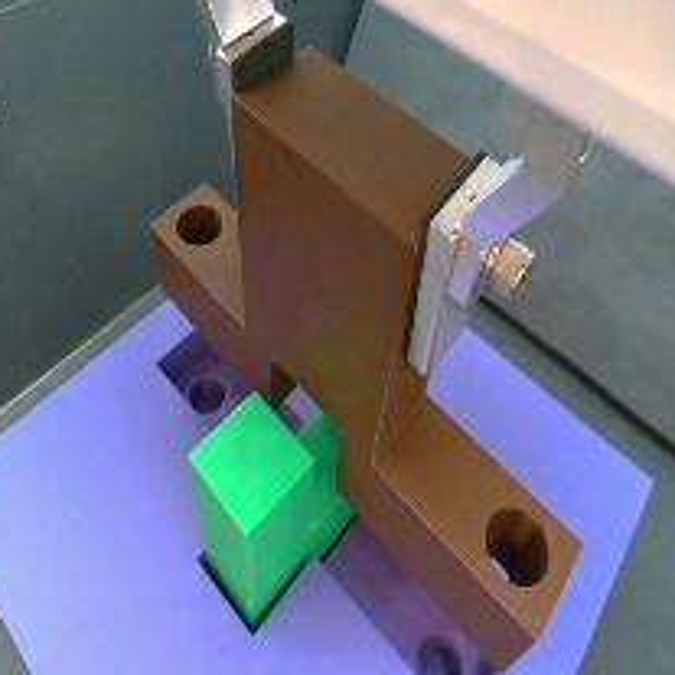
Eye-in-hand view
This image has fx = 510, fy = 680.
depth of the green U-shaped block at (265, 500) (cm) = 15.7
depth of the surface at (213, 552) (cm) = 18.9
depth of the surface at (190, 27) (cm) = 32.0
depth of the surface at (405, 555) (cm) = 16.7
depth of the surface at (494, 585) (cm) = 14.2
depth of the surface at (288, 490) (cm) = 16.1
